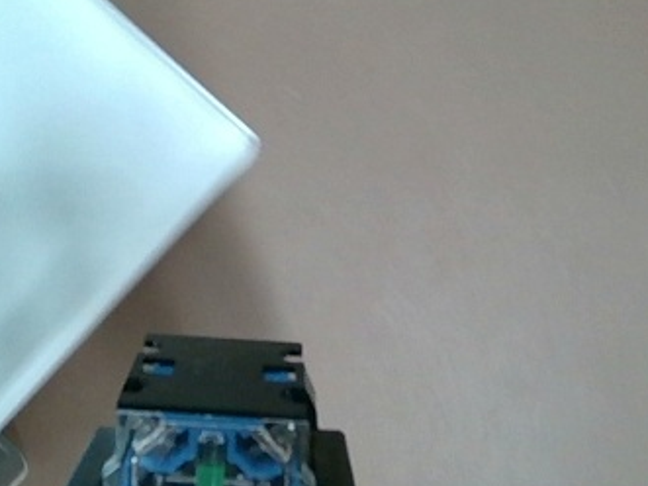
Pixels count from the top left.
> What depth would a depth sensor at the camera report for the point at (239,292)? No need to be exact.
39 centimetres
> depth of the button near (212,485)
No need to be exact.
13 centimetres
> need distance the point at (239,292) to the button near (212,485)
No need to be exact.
26 centimetres
